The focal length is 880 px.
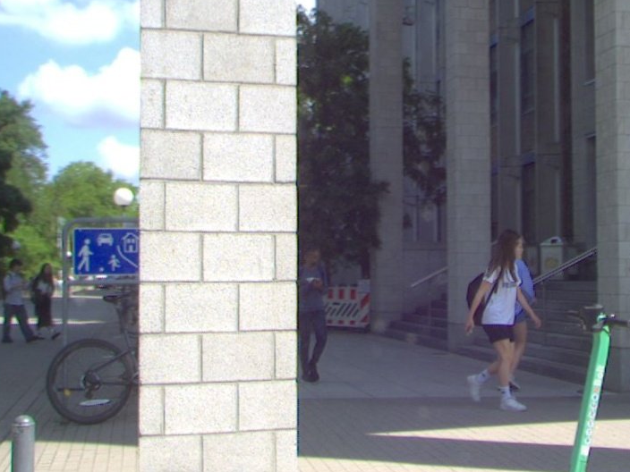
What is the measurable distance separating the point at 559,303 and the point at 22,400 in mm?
9480

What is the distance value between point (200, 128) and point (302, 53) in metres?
0.56

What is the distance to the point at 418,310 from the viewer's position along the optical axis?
2062cm

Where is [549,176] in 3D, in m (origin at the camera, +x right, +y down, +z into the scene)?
(6.67, -1.62, 24.72)

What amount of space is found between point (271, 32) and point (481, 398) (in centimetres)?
687

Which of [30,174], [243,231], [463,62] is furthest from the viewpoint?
[30,174]

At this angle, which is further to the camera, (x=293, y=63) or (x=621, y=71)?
(x=621, y=71)

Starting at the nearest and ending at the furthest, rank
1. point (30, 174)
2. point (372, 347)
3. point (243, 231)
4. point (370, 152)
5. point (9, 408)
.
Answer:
1. point (243, 231)
2. point (9, 408)
3. point (372, 347)
4. point (370, 152)
5. point (30, 174)

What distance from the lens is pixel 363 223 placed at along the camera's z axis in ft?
67.5

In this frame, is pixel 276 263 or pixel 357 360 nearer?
pixel 276 263

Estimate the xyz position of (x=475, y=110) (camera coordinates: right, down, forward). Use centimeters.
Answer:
(286, -215, 1552)

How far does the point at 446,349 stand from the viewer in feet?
51.7

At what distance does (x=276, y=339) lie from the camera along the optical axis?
3648mm

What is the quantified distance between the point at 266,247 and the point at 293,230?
135 mm

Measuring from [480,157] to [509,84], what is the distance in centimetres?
1283

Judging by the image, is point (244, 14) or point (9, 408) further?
point (9, 408)

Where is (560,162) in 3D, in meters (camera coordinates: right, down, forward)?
(6.97, -2.02, 24.66)

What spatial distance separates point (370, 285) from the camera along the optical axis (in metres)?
21.4

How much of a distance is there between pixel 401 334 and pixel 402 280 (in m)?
2.11

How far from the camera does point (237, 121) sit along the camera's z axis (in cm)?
366

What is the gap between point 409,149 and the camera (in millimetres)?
22530

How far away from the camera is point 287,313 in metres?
3.67

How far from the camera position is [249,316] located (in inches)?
143
